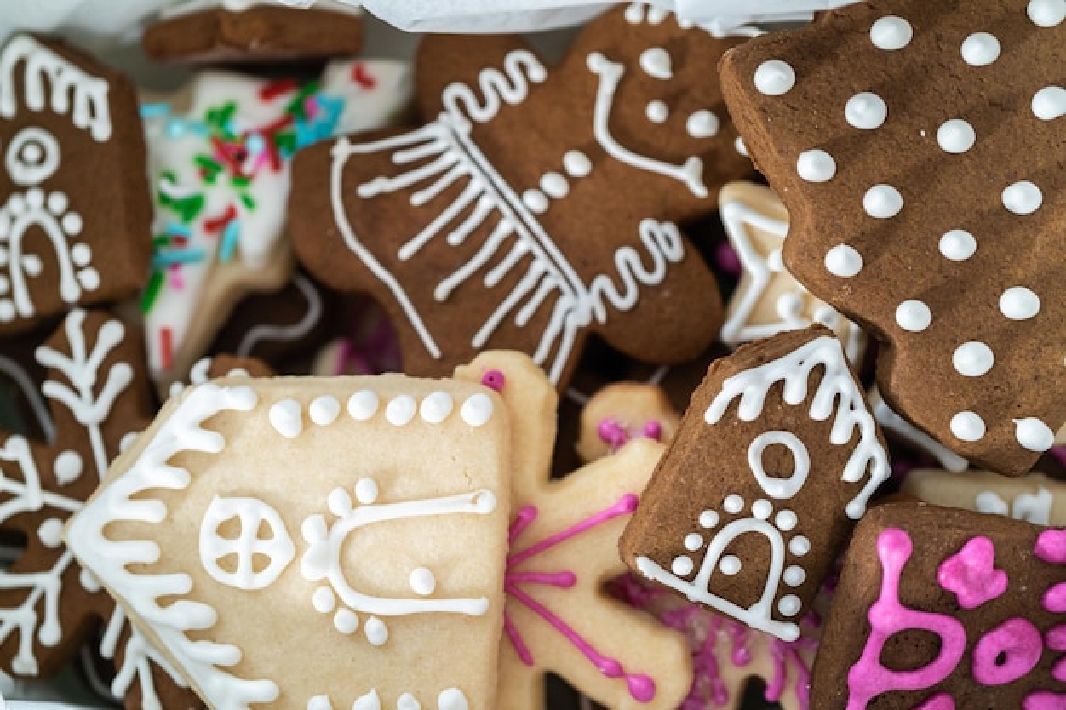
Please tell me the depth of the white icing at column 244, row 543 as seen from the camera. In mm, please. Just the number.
311
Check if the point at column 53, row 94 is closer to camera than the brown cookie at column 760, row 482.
nope
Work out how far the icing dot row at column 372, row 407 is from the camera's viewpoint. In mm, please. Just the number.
313
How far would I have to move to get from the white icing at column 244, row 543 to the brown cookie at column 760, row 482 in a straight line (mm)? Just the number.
87
